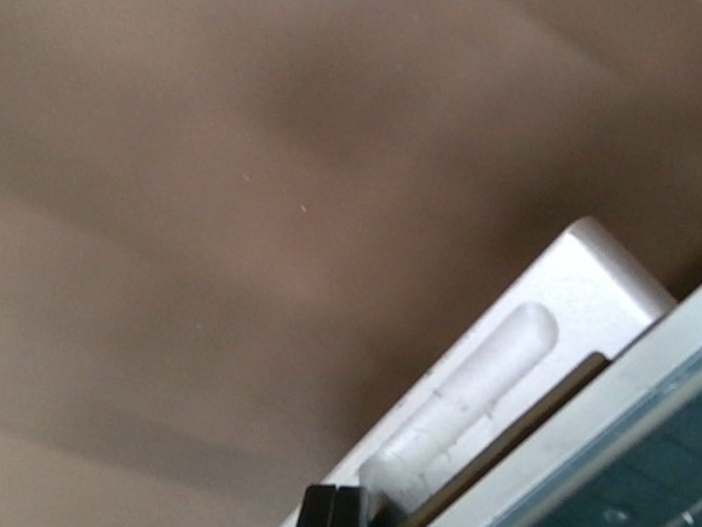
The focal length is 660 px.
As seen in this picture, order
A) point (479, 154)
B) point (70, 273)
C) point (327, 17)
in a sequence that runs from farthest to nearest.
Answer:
point (70, 273)
point (479, 154)
point (327, 17)

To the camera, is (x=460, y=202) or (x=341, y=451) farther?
(x=341, y=451)

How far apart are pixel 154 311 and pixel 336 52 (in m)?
0.13

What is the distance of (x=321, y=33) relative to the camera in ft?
0.73

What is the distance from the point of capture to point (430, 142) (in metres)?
0.24

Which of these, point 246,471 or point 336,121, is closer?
point 336,121

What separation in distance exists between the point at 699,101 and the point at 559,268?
0.310 feet

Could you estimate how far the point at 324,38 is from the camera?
224 mm

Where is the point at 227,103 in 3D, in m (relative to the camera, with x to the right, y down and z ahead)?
(-0.043, -0.056, 0.235)

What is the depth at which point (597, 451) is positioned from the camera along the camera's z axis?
176mm

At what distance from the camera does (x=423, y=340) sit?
29.3cm

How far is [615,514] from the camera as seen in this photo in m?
0.26

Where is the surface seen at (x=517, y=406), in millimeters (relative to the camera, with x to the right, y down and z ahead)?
(53, 46, 206)

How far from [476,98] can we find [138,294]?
156mm

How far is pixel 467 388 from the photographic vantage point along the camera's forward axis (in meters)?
0.22

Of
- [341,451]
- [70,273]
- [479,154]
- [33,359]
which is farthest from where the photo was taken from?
[341,451]

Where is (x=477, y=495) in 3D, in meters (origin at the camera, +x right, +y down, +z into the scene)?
(0.038, 0.069, 0.190)

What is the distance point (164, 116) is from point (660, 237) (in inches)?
7.94

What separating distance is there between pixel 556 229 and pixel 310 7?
128 millimetres

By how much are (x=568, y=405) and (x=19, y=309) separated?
0.727ft

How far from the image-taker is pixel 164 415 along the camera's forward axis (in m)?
0.31

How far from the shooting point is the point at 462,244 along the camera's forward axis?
26.8 cm

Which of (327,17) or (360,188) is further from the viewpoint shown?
(360,188)
